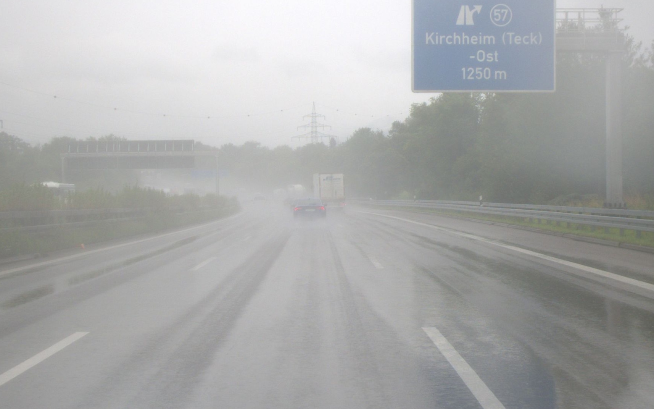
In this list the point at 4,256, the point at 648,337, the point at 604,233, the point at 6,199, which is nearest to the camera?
the point at 4,256

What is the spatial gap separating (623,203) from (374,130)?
385 inches

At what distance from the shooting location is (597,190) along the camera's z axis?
49.5 meters

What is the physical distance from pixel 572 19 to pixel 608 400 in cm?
1436

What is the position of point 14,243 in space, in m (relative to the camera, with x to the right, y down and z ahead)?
(-7.43, 0.92, 31.11)

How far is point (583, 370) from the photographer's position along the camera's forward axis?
4965cm

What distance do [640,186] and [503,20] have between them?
8.10 m

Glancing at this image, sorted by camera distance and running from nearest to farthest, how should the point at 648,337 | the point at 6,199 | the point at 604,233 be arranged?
the point at 6,199 → the point at 604,233 → the point at 648,337

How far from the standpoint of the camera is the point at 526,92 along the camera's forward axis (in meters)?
49.7

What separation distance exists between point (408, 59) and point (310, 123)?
445 centimetres

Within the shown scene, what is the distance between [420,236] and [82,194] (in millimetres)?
13402

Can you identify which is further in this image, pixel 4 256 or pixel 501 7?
pixel 501 7

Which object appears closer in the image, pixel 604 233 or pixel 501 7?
pixel 604 233

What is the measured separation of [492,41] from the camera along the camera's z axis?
49627 millimetres

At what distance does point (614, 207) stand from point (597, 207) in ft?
2.21

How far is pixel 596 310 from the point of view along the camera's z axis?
4920 cm

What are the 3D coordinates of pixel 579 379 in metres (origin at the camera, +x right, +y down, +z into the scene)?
(9.59, 6.58, 49.64)

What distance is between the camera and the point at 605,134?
49345 millimetres

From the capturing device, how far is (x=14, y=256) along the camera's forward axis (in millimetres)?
30958

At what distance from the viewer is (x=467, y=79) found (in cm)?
4964

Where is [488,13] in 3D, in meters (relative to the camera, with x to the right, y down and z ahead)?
(6.13, -7.20, 49.53)

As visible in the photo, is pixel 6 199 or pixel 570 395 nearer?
pixel 6 199

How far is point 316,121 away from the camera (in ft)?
164
